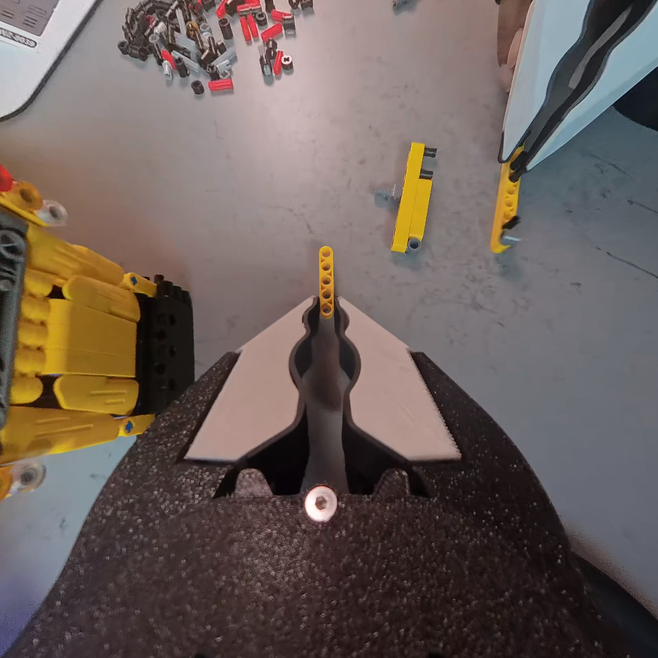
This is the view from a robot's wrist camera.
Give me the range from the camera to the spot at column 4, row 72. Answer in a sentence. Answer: The range from the camera to the spot at column 4, row 72 is 193 millimetres.
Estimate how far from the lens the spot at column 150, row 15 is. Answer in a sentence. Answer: The depth of the spot at column 150, row 15 is 200 millimetres.
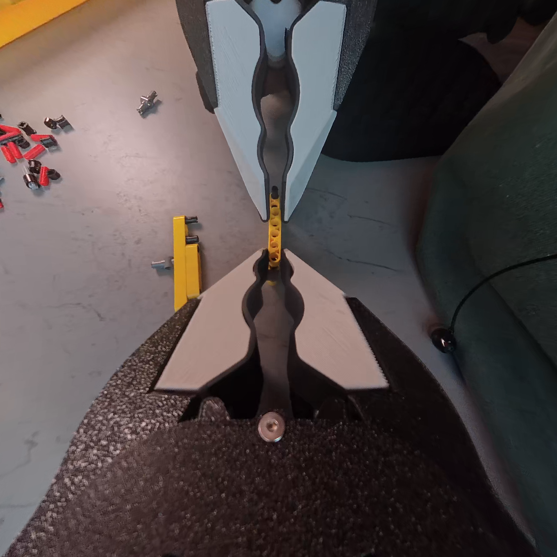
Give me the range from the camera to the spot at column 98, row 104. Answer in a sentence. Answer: The range from the camera to the spot at column 98, row 104 is 208 millimetres.
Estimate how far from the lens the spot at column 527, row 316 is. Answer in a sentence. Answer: The depth of the spot at column 527, row 316 is 114 millimetres.
